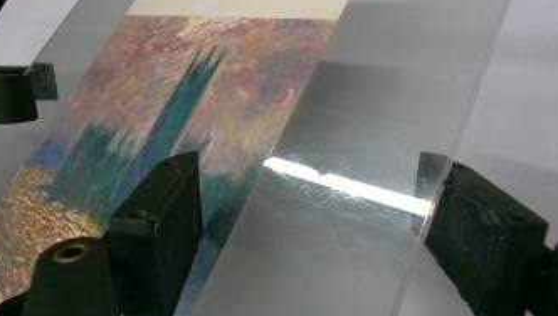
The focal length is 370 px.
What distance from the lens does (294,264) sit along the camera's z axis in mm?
81

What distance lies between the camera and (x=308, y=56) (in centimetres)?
10.9

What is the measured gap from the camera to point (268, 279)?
0.264 feet

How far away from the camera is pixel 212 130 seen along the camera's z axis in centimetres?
12.7

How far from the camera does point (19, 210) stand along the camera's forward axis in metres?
0.153

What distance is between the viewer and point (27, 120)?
18.3cm

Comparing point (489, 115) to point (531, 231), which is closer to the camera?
point (531, 231)

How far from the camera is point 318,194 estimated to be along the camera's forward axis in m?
0.087

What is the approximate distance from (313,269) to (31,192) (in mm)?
140

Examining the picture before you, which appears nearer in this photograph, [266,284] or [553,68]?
[266,284]

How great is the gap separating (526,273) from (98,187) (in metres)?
0.136

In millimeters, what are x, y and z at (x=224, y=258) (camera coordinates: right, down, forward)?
(-13, 23, 85)

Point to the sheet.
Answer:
[394,64]

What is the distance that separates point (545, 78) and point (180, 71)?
13.3cm

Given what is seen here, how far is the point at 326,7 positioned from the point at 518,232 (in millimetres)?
89

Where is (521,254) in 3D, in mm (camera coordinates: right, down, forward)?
(43, 17, 64)

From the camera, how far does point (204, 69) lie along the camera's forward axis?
0.146 meters
